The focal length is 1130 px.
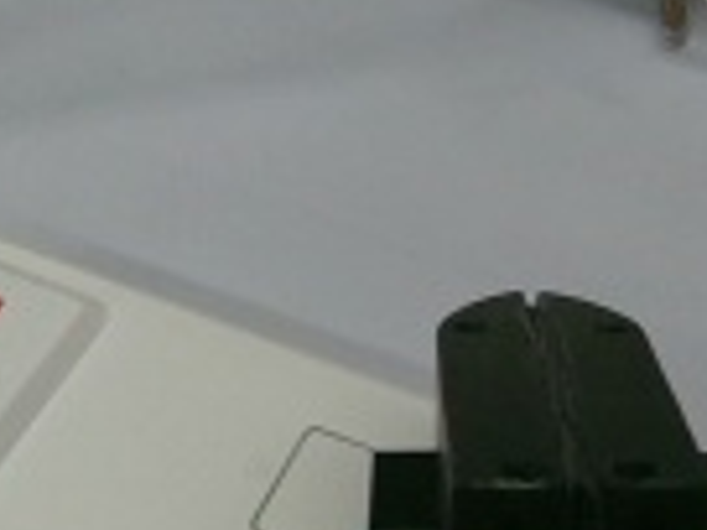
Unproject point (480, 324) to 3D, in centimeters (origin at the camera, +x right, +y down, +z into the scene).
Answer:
(1.2, 0.6, 10.2)

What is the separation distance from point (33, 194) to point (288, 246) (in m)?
0.043

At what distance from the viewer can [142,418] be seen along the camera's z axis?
0.413 ft

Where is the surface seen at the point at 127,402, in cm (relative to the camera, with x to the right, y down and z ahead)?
(-2.5, 1.5, 12.7)

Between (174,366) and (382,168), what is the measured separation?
0.209 ft

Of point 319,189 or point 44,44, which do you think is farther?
point 44,44

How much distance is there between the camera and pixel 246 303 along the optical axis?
0.166m

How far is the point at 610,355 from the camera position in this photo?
0.302 ft

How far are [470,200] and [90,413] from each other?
0.241 ft

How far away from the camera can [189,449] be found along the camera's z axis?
123mm

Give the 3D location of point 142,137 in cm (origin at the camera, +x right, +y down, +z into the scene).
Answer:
(-3.4, -2.1, 19.0)

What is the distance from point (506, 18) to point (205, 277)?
0.248ft

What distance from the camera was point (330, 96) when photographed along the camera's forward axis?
19.3 centimetres

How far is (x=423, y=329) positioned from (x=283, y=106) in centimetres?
5.2

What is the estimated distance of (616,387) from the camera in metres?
0.087

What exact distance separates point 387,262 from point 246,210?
24 millimetres

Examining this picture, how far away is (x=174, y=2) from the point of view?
21.2cm

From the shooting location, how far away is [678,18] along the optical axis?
0.193 metres

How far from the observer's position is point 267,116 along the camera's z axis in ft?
0.627
